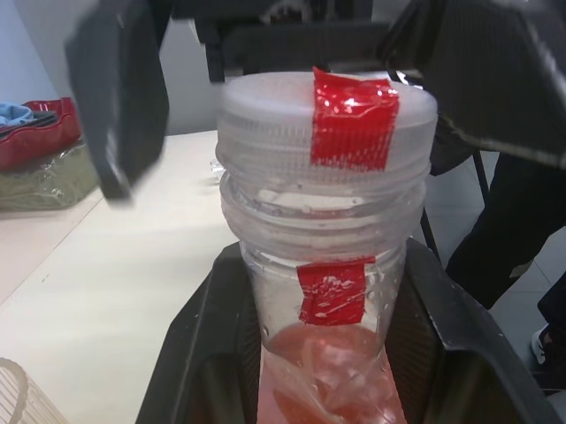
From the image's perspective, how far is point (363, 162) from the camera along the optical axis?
0.054 meters

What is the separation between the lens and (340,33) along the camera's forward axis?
0.100 m

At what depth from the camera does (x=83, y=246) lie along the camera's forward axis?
1.257 feet

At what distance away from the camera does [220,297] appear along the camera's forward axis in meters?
0.062

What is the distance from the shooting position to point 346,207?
0.056 m

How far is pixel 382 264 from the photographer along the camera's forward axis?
2.45 inches

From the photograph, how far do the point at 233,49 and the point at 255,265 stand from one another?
0.071 metres

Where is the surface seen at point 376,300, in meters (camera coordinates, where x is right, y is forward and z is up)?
(0.017, 0.065, -0.016)

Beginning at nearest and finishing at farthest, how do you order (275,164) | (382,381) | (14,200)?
1. (275,164)
2. (382,381)
3. (14,200)

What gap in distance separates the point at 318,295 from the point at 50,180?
0.483 m

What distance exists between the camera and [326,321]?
0.214 ft

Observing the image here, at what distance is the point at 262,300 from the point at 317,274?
0.013 m

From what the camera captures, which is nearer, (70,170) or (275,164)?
(275,164)

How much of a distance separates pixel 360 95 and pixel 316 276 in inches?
1.21

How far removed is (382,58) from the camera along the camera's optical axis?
0.332 feet

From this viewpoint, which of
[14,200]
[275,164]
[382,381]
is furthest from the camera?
[14,200]

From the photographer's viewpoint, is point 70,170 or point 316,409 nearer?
point 316,409

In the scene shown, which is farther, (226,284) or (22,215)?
(22,215)

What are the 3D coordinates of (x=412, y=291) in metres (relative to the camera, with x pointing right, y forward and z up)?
(0.023, 0.062, -0.014)

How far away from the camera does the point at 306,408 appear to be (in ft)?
0.261

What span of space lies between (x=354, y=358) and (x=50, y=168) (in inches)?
19.25

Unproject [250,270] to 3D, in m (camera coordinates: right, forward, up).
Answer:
(-0.006, 0.067, -0.011)
